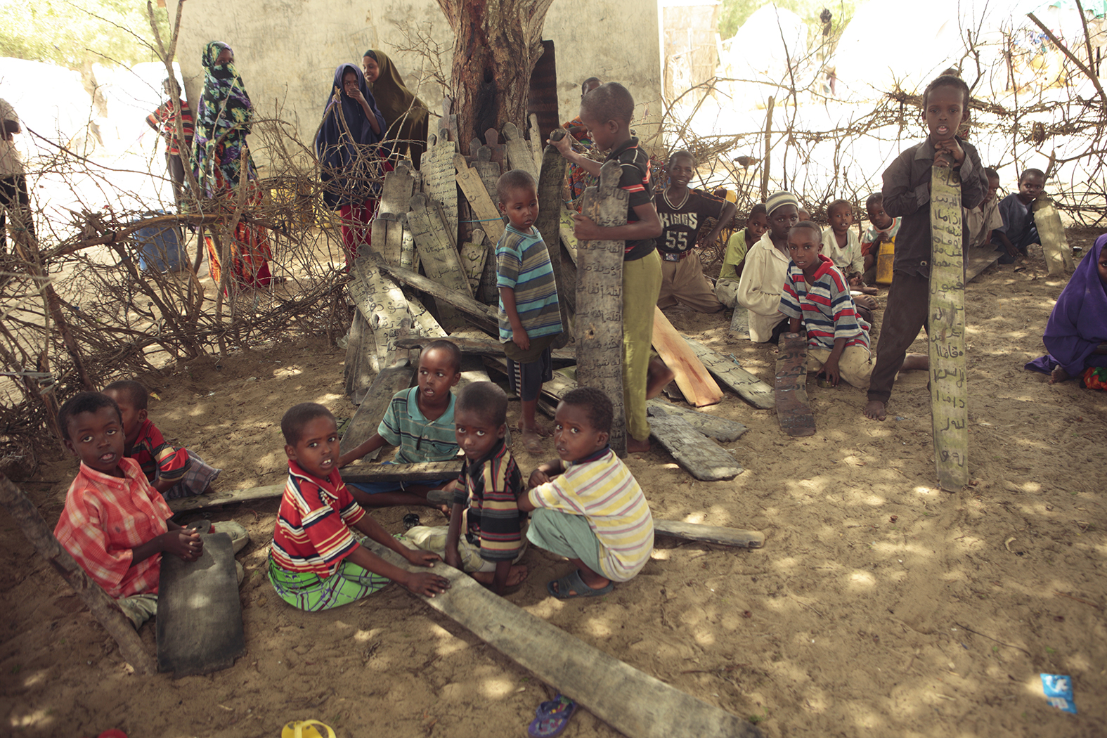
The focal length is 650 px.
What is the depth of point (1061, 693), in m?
2.062
